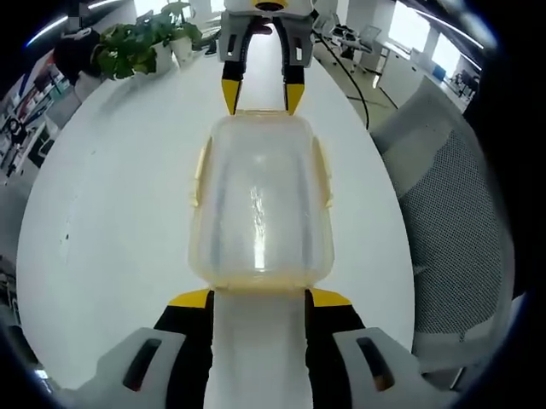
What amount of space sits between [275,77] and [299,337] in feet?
1.701

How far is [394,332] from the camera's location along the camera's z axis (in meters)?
0.148

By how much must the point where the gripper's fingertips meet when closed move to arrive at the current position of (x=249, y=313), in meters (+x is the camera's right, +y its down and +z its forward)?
(-0.017, 0.064, 0.044)

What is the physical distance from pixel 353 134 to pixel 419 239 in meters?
0.220

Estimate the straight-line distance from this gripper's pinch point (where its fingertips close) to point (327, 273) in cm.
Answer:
9.5

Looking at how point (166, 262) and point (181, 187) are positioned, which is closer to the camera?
point (166, 262)

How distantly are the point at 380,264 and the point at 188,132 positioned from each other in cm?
36.3

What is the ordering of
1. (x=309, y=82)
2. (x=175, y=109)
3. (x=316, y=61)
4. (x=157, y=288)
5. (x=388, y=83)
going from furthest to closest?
(x=388, y=83) > (x=316, y=61) > (x=309, y=82) > (x=175, y=109) > (x=157, y=288)

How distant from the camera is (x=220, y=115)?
30.0 cm

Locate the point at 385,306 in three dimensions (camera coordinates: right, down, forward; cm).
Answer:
(14.9, 12.7, 16.7)

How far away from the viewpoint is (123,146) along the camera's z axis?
0.273 metres

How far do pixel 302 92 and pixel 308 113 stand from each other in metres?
0.150

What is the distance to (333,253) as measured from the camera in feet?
0.645

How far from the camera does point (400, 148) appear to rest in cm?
24.6

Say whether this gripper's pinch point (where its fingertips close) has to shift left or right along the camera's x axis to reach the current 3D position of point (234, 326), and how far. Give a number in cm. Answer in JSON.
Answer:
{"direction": "left", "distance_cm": 3.3}

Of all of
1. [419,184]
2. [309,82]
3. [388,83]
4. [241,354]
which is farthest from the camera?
[388,83]

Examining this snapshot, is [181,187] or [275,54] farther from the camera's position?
[275,54]

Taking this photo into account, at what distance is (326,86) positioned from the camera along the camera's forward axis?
36.9 centimetres

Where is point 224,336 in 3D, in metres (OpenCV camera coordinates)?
(-0.046, 0.140, 0.155)

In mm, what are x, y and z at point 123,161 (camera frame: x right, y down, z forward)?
(-275, -86, 255)

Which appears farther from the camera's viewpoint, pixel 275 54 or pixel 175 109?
pixel 275 54

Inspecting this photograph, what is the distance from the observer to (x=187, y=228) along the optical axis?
0.679ft

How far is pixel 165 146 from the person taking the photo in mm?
266

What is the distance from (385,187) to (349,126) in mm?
140

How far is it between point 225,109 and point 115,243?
304 millimetres

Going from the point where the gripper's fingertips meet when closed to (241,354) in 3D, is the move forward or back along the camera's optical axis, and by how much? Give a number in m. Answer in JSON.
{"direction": "forward", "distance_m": 0.022}

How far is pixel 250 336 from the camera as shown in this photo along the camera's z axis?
0.513 feet
